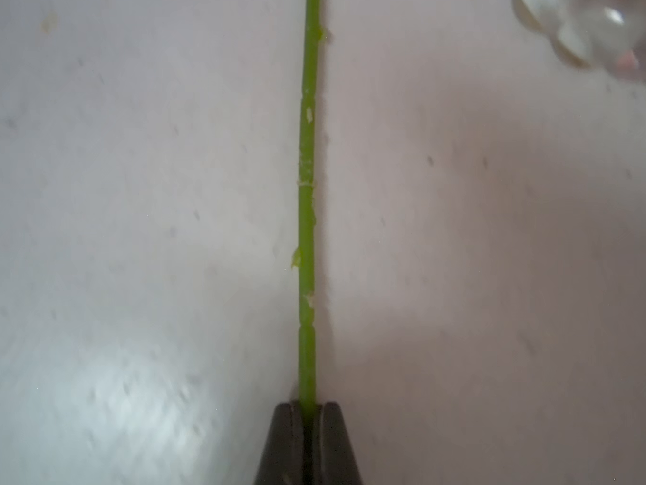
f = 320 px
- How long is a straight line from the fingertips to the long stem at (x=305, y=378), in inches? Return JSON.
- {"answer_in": 0.5}
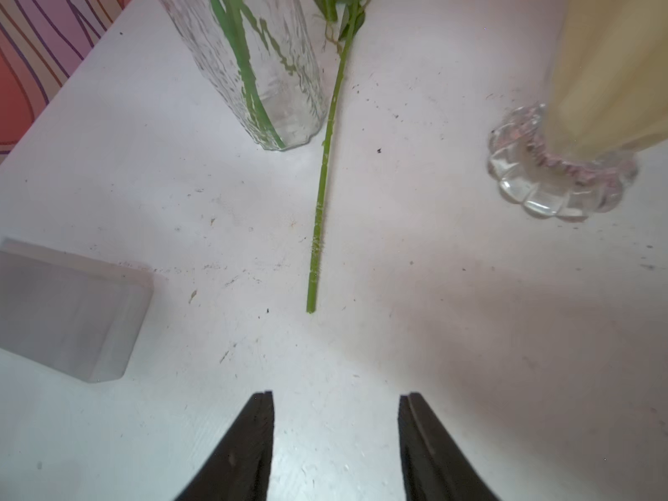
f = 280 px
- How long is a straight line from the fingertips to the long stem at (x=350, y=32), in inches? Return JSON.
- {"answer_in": 12.3}
